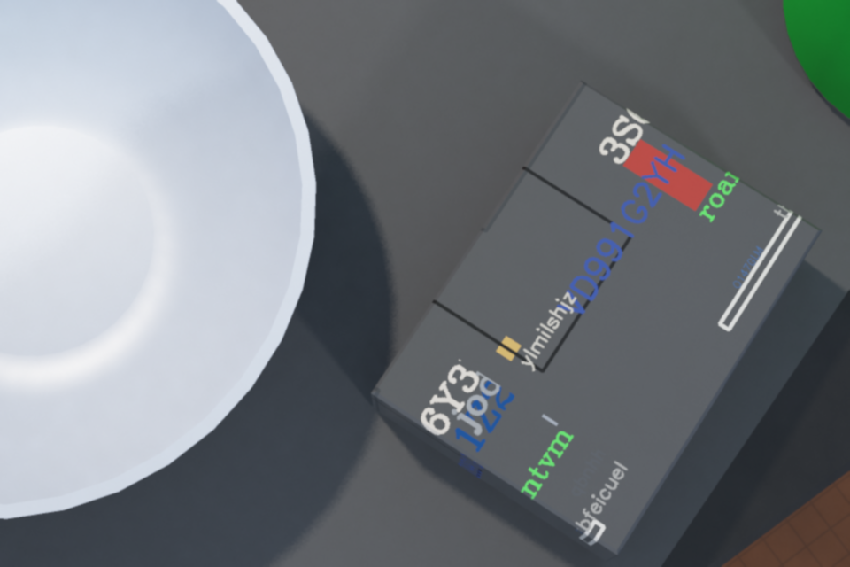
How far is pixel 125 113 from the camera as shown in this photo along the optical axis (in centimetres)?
42.8

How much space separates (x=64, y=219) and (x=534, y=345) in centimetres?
11.9

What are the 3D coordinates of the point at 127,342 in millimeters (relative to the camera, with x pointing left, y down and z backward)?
(71, 14, -417)

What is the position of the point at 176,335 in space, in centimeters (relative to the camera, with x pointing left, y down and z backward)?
(5.8, 1.2, -41.3)

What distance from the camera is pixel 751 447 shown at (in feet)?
1.367

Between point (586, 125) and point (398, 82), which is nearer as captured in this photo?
point (586, 125)

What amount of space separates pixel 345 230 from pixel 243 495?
0.068 meters

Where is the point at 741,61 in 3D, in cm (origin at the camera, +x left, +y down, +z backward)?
(-7.8, -5.5, -43.6)

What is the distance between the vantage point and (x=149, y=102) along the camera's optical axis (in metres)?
0.425

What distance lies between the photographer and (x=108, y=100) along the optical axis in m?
0.428

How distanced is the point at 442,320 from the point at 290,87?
0.062 meters

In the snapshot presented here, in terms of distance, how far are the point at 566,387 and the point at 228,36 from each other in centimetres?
11.1

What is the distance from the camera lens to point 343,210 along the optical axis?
428 mm

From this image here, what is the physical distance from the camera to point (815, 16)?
0.408m

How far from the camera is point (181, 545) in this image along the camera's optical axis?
41.1 cm

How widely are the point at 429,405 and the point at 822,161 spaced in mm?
119

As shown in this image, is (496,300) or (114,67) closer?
(496,300)

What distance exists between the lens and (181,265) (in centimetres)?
42.0

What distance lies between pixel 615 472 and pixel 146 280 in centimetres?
12.1

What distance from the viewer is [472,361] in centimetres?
39.3
